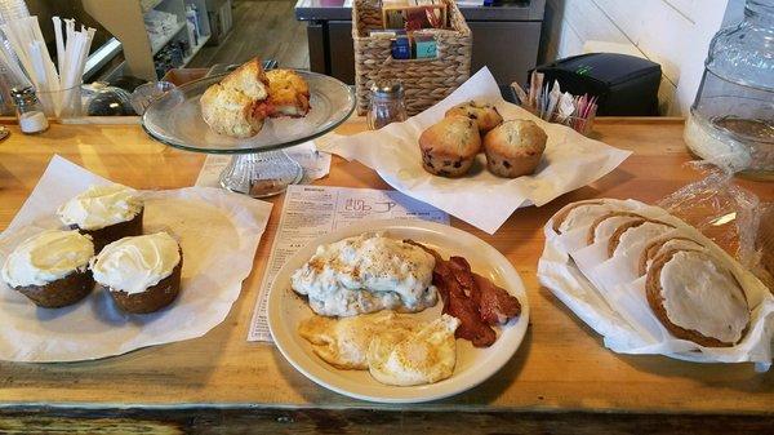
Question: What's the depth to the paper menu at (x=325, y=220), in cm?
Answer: 96.7 centimetres

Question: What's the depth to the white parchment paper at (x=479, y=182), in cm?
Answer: 99.3 centimetres

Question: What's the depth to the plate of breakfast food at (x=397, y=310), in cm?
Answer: 81.3 centimetres

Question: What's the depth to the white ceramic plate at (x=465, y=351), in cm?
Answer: 76.7 centimetres

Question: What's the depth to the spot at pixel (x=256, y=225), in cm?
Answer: 94.6 centimetres

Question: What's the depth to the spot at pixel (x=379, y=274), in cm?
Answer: 80.3 centimetres

